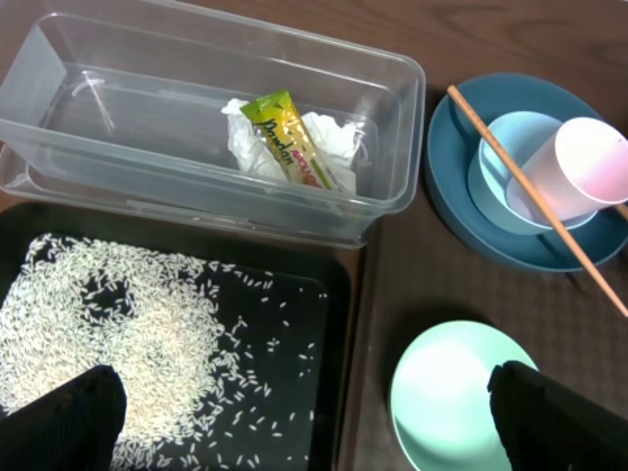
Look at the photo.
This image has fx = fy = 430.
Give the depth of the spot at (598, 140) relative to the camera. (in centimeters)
Approximately 35.5 centimeters
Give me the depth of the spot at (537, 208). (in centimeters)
Approximately 36.0 centimeters
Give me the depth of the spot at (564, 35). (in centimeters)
Approximately 52.6 centimeters
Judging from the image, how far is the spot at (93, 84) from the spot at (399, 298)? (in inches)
Approximately 13.6 inches
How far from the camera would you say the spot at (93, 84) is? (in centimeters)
Approximately 39.3 centimeters
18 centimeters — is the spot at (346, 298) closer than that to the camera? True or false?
False
